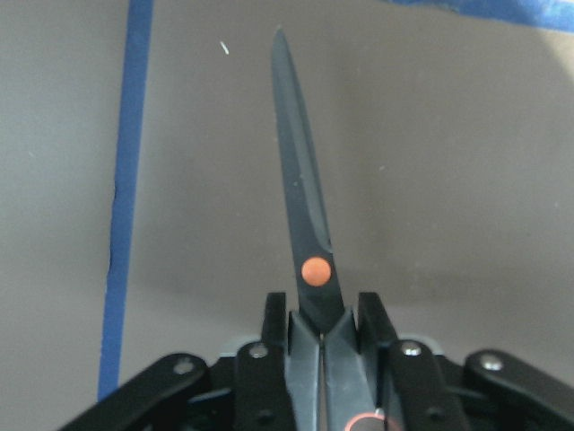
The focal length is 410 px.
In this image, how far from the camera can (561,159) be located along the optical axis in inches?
6.36

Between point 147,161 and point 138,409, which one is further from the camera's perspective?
point 147,161

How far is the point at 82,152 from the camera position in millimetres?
185

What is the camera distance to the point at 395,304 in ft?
0.578

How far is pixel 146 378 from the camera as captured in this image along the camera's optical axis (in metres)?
0.097

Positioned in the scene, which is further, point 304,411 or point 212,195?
point 212,195

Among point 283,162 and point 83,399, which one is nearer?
point 283,162

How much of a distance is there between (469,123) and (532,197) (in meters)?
0.039

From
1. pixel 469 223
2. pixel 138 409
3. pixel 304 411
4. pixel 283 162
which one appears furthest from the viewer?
pixel 469 223

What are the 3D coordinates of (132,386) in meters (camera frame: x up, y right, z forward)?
(-0.039, -0.036, 0.094)

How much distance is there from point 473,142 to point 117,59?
15.2cm

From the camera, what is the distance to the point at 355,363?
130mm

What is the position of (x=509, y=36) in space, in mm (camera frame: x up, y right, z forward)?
(68, 84, 158)

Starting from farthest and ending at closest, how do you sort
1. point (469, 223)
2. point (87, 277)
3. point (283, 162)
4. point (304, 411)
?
point (87, 277)
point (469, 223)
point (283, 162)
point (304, 411)

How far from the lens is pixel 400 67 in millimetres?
163

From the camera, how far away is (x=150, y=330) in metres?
0.192

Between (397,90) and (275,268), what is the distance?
0.089 meters

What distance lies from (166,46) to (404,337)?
0.504ft

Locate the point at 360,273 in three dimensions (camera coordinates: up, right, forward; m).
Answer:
(-0.025, 0.029, 0.176)

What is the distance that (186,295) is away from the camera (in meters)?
0.188

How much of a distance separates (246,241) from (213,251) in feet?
0.052

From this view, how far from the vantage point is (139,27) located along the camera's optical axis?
0.572 feet

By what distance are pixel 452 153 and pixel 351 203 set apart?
45 mm
